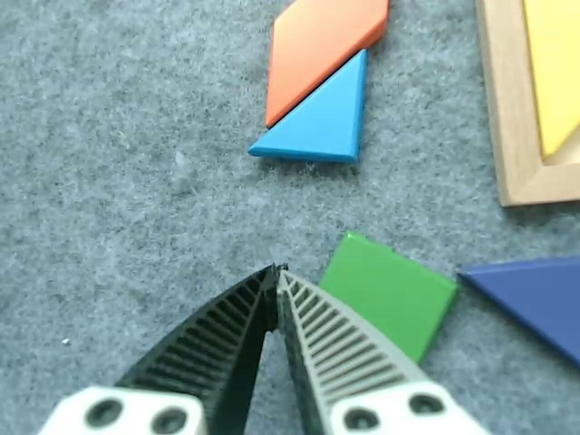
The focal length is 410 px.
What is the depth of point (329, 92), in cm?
12.5
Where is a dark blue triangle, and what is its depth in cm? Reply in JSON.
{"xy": [538, 290], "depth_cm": 11.2}
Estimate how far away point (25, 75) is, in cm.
15.5
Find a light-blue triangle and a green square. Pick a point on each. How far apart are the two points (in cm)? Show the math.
Light-blue triangle: at (319, 130), depth ≈ 12.5 cm
Green square: at (403, 298), depth ≈ 11.8 cm
Gap across the image ≈ 5.5 cm
Depth gap = 12.5 − 11.8 = 0.7 cm
Total distance = √(gap across the image² + depth gap²) = √(5.5² + 0.7²) = 5.5 cm
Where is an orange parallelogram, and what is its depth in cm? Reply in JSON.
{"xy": [317, 35], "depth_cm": 12.7}
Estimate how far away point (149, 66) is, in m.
0.14
